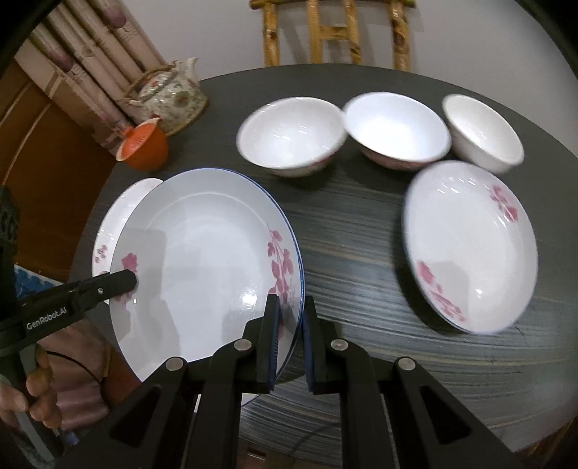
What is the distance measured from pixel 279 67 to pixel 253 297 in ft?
1.520

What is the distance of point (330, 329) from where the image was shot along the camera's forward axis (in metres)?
0.089

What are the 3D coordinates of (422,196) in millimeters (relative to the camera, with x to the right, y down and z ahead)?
(125, -45, 177)

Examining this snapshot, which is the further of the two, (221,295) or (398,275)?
(398,275)

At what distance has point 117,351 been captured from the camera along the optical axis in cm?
22.1

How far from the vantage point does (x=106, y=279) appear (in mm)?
136

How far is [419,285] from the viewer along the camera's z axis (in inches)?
5.88

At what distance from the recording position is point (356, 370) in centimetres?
6.3

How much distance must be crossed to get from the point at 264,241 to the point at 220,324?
6.7 cm

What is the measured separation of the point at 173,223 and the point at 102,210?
33.5 centimetres

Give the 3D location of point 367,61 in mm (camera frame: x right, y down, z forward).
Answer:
(224, -517, 442)

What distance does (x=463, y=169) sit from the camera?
0.170m

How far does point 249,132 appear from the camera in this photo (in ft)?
0.734

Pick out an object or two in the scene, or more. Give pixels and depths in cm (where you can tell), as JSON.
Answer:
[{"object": "pale wall", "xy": [216, 29]}, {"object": "bamboo chair", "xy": [335, 33]}, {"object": "dark round table", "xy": [361, 230], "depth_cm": 20.6}]

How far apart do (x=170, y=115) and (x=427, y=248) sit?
0.432 metres

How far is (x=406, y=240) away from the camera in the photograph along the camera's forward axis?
16.2 centimetres

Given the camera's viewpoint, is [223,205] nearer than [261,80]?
Yes

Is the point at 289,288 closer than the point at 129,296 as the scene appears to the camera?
Yes
